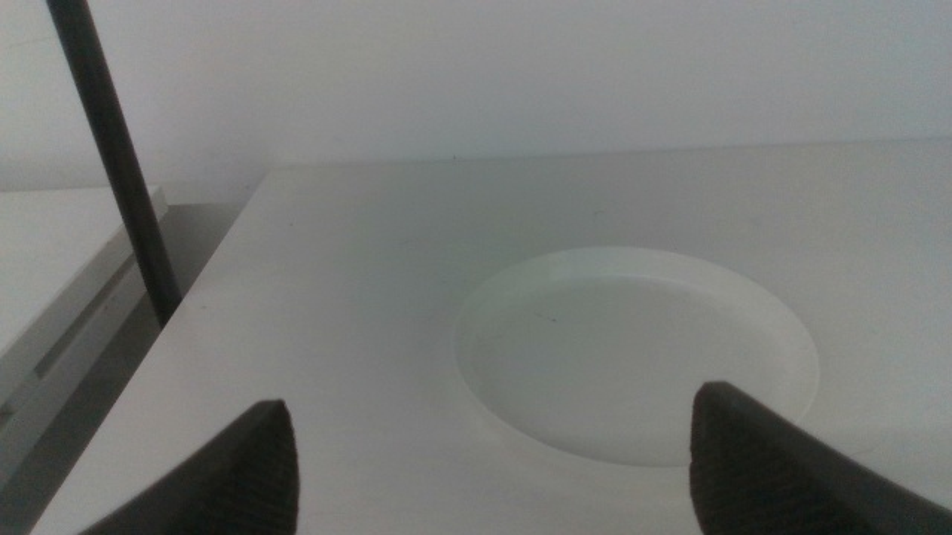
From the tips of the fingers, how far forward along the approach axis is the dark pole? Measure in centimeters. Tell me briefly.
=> The dark pole: 29.2 cm.
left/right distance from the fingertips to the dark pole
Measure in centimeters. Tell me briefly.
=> Something like 20.4 cm to the left.
